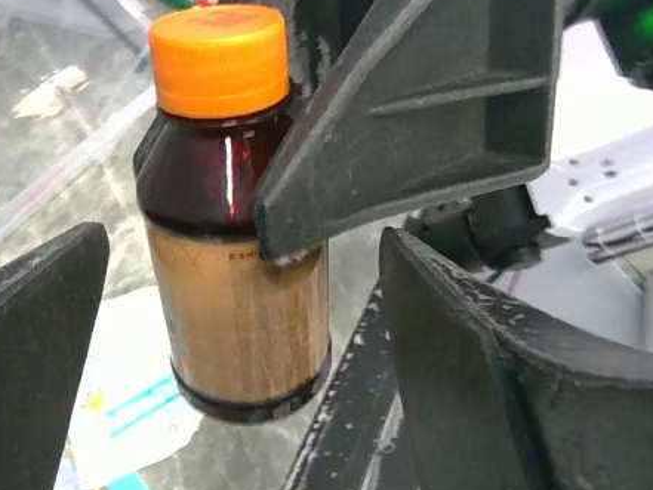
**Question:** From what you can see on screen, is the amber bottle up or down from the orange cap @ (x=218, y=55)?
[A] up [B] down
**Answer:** B

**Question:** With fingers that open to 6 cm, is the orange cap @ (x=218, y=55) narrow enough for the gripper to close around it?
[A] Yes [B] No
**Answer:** A

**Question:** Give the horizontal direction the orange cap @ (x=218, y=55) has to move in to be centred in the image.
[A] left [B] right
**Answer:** B

